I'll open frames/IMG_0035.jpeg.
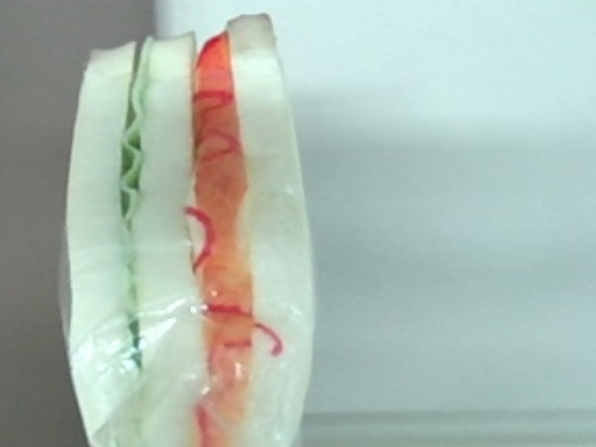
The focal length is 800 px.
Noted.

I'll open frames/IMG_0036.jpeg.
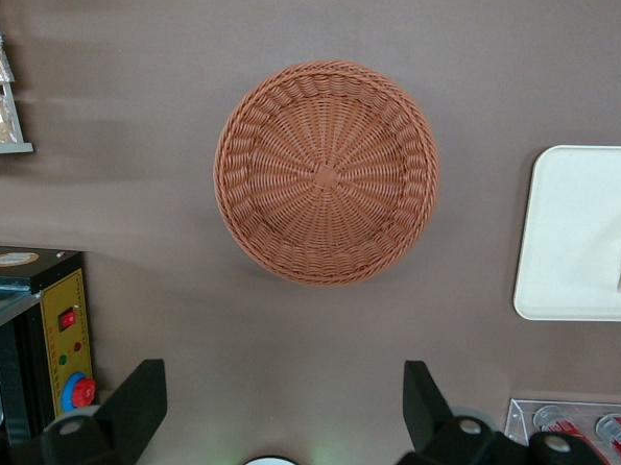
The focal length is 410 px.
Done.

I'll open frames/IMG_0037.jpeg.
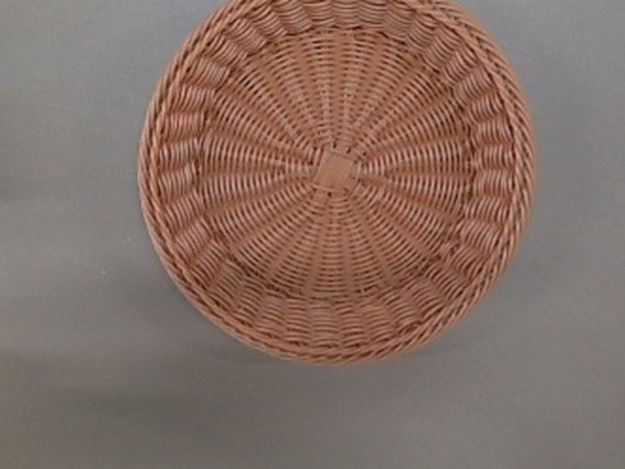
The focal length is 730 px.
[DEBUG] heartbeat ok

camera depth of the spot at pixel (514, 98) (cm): 53.2
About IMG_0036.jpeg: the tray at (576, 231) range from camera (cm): 58.8
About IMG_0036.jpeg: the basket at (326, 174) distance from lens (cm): 57.0
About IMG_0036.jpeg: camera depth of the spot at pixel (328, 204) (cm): 58.0
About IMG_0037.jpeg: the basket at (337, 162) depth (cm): 58.5
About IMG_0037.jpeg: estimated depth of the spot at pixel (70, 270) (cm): 61.0
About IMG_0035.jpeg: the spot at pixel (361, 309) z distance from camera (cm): 39.9
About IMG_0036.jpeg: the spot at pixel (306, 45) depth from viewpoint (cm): 54.1
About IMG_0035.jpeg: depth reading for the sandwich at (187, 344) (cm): 13.7
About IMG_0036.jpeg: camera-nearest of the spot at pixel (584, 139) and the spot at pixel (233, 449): spot at pixel (584, 139)
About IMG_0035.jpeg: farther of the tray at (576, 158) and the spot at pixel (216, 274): tray at (576, 158)
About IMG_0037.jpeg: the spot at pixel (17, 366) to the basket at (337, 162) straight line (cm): 32.8
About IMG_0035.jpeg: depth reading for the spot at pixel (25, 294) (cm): 38.5
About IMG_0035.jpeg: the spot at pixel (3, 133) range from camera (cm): 36.1
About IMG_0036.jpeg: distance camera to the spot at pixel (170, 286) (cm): 63.4
